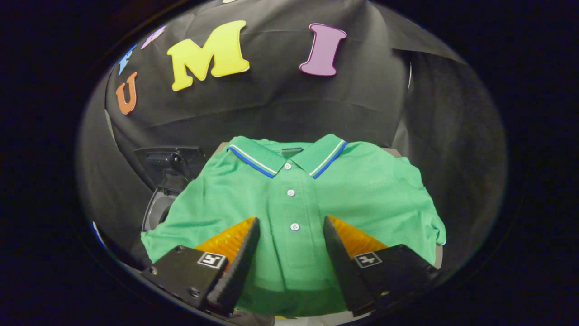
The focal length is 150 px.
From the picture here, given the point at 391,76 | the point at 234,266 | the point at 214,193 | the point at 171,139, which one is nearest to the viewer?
the point at 234,266

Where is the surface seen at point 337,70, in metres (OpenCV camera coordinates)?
(0.160, -0.397, 0.407)

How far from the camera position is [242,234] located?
0.098 m

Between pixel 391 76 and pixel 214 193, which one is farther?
pixel 391 76

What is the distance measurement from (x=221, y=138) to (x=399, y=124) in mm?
823

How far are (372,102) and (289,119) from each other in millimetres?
363

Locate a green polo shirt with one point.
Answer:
(362, 194)

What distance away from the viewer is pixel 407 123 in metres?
0.441

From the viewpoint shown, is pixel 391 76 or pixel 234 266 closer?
pixel 234 266

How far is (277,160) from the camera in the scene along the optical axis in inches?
6.63

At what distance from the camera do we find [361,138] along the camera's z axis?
0.608 metres

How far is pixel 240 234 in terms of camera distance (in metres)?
0.097

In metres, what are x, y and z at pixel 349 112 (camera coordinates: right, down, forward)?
(0.230, -0.246, 0.534)

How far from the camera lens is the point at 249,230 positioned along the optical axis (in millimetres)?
105

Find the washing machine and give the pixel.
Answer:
(158, 210)

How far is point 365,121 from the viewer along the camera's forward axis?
0.541 m

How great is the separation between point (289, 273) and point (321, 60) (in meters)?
0.608

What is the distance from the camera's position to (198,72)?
0.344 m

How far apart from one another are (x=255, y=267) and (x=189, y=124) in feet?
2.371
